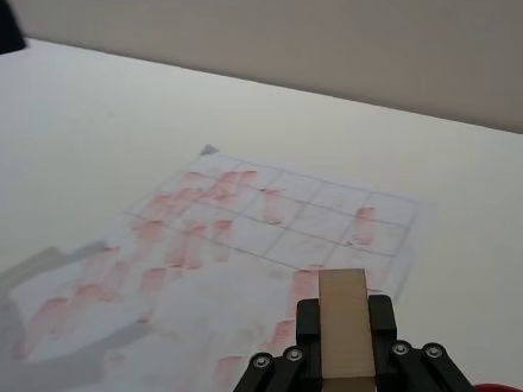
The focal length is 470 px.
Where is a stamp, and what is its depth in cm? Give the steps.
Pixel: (345, 345)
Opposite edges: (321, 339), (372, 337)
Apparent size = √((372 − 321)² + (339 − 337)²) = 51 px
Actual size ≈ 1.7 cm
Depth = focal length × actual size / apparent size = 470 × 1.7 / 51 = 15.7 cm
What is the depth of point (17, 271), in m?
0.29
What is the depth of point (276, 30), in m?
0.51
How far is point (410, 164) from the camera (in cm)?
39.8
